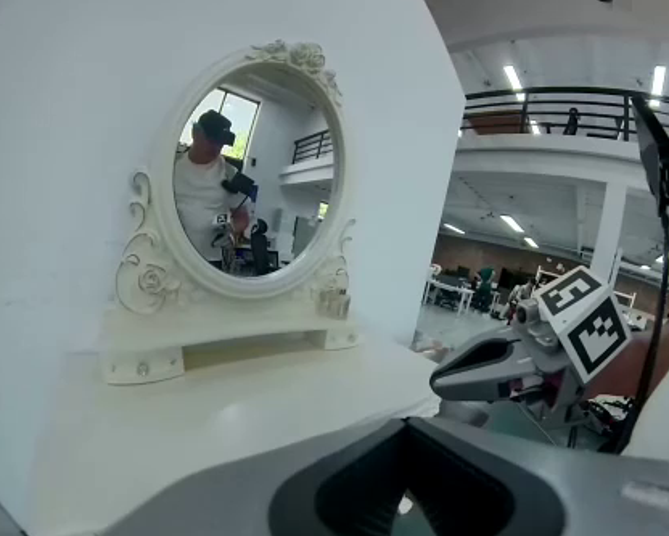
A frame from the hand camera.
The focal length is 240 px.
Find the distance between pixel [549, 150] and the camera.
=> 2325 mm.
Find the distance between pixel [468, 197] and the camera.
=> 4579 mm.
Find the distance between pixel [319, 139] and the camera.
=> 762 mm.
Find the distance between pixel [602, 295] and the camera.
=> 118 mm.
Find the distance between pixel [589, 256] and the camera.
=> 3771 mm.
